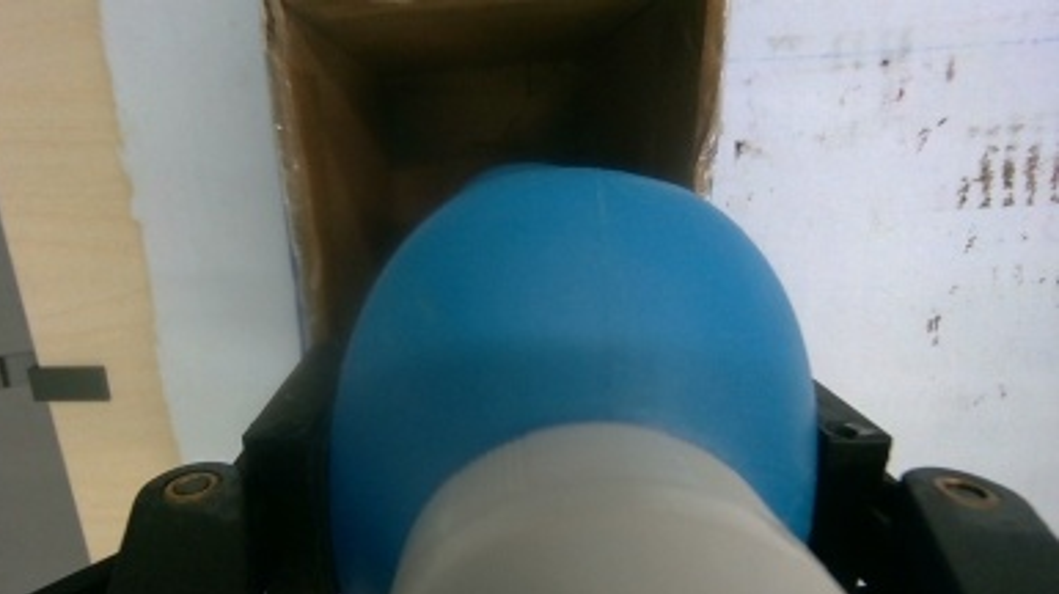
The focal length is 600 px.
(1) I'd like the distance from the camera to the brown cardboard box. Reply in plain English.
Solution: It's 10.8 inches away.
